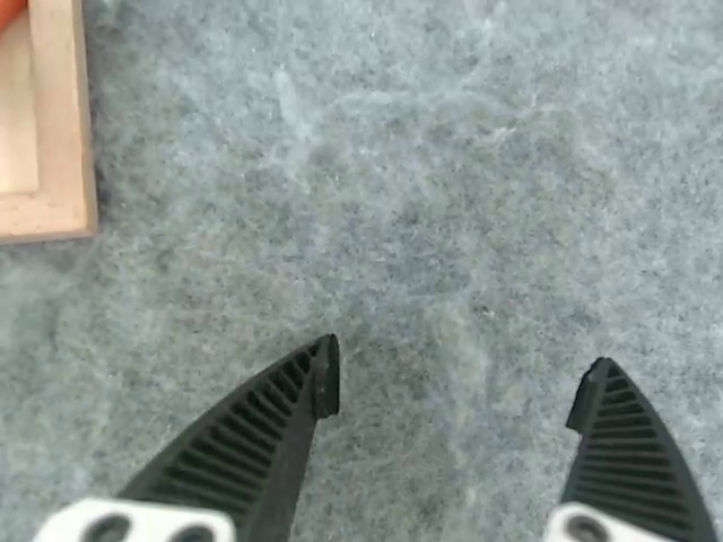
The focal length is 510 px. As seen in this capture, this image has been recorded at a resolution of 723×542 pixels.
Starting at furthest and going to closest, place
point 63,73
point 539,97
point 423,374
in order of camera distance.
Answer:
point 539,97 > point 423,374 > point 63,73

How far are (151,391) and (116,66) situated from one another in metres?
0.086

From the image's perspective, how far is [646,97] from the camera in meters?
0.180

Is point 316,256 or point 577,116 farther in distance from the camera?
point 577,116

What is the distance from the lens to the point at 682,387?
0.170 metres

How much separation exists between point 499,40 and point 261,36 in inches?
2.99

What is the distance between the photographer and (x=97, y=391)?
0.125 meters

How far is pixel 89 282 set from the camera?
0.127m

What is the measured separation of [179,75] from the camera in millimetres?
140

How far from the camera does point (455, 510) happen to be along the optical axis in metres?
0.145

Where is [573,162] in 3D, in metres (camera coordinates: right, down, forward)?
(0.066, -0.036, 0.169)

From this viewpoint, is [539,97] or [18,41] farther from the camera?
[539,97]

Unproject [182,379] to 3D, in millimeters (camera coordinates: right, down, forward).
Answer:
(-49, 28, 130)

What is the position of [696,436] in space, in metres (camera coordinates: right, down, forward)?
(0.107, 0.055, 0.170)

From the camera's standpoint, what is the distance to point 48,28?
0.121 meters

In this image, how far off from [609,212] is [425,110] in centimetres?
7.1

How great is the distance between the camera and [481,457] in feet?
0.488

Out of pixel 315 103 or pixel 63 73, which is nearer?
pixel 63 73

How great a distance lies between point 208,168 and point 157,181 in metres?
0.013

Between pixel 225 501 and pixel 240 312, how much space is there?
62mm

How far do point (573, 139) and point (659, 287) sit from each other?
0.058 meters

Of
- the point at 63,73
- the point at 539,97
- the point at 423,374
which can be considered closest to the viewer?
the point at 63,73

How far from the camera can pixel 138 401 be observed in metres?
0.127
